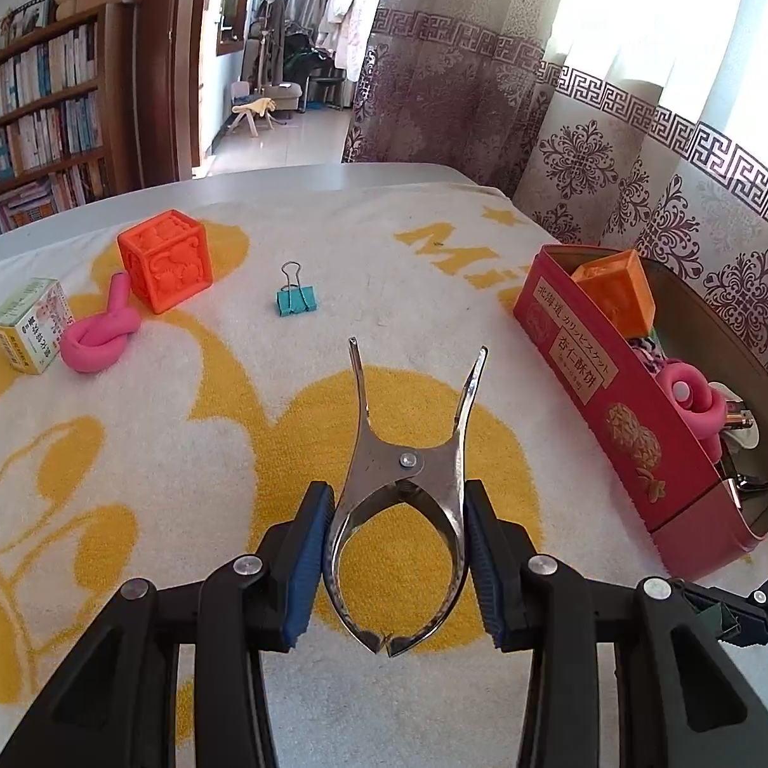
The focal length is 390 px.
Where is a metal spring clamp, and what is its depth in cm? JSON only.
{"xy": [384, 474], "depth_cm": 11.5}
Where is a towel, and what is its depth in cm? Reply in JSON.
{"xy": [89, 463], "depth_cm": 15.6}
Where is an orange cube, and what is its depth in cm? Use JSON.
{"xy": [166, 259], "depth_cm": 22.1}
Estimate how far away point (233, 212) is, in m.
0.348
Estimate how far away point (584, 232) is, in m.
0.567
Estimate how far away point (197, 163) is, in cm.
200.3
